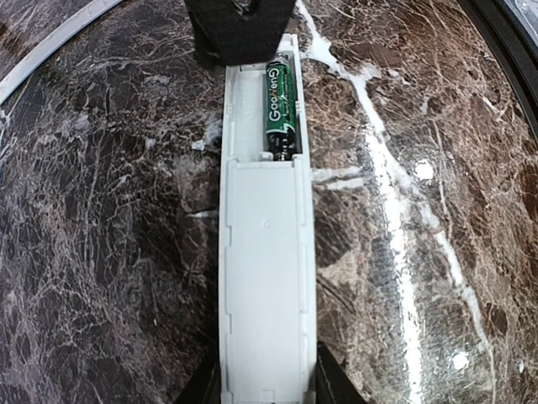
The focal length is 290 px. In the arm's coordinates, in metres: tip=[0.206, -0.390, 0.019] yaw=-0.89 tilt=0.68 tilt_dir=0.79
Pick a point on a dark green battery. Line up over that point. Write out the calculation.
Dark green battery: at (280, 108)
Going straight down, the gripper lands at: (268, 356)
Gap right in the picture ~ 0.007 m
Gap up in the picture ~ 0.085 m
Picture right, in the arm's axes = (cos(yaw), sin(yaw)) = (cos(-0.89), sin(-0.89)) = (0.629, -0.777)
Picture up, in the arm's axes = (-sin(yaw), cos(yaw)) = (0.777, 0.629)
Move = gap right * picture right + gap up * picture up = 0.007 * (0.629, -0.777) + 0.085 * (0.777, 0.629) = (0.070, 0.048) m
Target = tip + move = (0.206, -0.390) + (0.070, 0.048) = (0.276, -0.342) m
Distance to move = sqrt(0.070**2 + 0.048**2) = 0.085 m
Lined up to begin with (within 0.02 m)? 0.085 >= 0.02, so no
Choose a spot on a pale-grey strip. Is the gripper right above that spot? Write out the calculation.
Pale-grey strip: at (45, 47)
Going straight down, the gripper lands at: (268, 356)
Gap right in the picture ~ -0.168 m
Gap up in the picture ~ 0.189 m
Picture right, in the arm's axes = (cos(yaw), sin(yaw)) = (cos(-0.89), sin(-0.89)) = (0.629, -0.777)
Picture up, in the arm's axes = (-sin(yaw), cos(yaw)) = (0.777, 0.629)
Move = gap right * picture right + gap up * picture up = -0.168 * (0.629, -0.777) + 0.189 * (0.777, 0.629) = (0.041, 0.249) m
Target = tip + move = (0.206, -0.390) + (0.041, 0.249) = (0.247, -0.141) m
Distance to move = sqrt(0.041**2 + 0.249**2) = 0.252 m
Lined up (within 0.02 m)? 0.252 >= 0.02, so no
